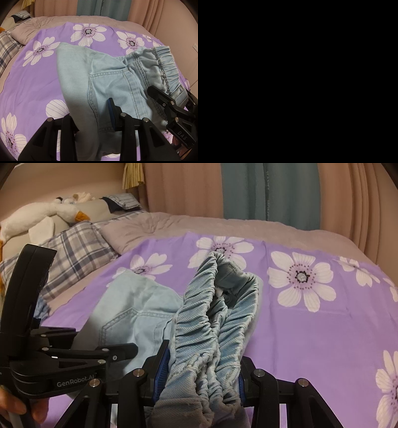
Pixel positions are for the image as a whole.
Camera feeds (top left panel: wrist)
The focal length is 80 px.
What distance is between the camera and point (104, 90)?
0.397ft

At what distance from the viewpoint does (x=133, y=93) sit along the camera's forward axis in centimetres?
11.5

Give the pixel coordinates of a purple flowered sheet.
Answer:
(31,80)

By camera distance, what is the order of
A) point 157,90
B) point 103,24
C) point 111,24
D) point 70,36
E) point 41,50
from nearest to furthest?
point 157,90 < point 41,50 < point 70,36 < point 103,24 < point 111,24

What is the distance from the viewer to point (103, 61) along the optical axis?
0.139 m

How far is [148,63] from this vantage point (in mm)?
122

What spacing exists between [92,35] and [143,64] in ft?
1.263

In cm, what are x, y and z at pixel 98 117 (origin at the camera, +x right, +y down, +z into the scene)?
(-0.1, 5.0, 9.7)

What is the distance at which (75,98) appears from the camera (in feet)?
0.255

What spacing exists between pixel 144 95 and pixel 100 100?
0.078m

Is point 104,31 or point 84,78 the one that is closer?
point 84,78

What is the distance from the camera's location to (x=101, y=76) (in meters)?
0.128

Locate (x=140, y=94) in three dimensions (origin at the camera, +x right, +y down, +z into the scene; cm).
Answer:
(6.9, 2.3, 11.5)

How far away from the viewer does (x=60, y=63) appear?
0.092 metres

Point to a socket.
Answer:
[194,46]

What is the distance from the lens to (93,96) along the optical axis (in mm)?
98

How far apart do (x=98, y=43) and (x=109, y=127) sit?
15.38 inches

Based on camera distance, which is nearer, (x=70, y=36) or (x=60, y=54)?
(x=60, y=54)

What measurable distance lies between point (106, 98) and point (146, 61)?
0.344 ft
